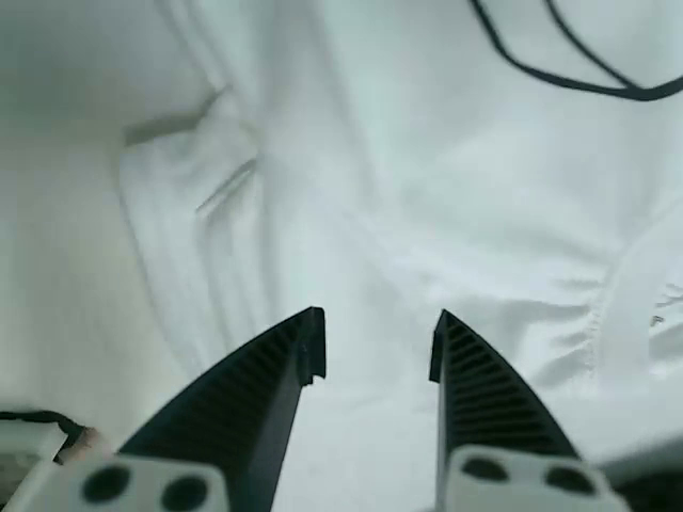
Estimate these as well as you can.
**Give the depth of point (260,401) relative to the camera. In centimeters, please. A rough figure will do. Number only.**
10

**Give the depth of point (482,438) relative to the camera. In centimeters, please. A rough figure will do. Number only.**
8

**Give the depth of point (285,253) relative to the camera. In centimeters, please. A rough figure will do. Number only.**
19

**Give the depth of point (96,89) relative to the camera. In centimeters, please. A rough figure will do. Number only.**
17

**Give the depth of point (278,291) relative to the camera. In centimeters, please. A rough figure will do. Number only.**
20

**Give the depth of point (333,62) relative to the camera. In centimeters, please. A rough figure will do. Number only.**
17

